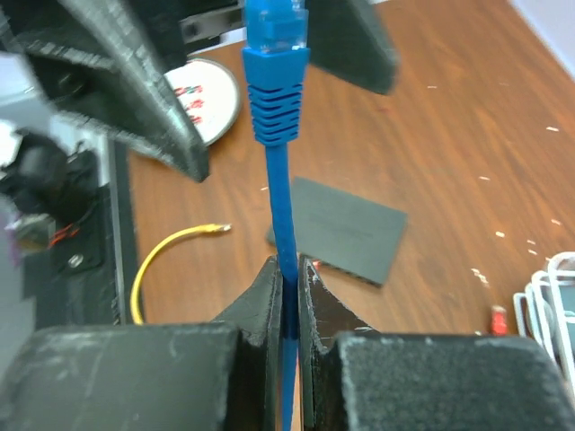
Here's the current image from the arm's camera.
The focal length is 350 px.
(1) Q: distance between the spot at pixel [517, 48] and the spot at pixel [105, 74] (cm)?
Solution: 67.5 cm
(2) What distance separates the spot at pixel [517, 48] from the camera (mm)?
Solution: 572 mm
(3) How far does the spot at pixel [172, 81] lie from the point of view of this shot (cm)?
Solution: 60.9 cm
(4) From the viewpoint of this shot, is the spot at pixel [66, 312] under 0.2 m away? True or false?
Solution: false
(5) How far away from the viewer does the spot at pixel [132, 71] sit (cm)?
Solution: 8.4 cm
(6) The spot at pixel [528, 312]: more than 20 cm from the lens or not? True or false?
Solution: true
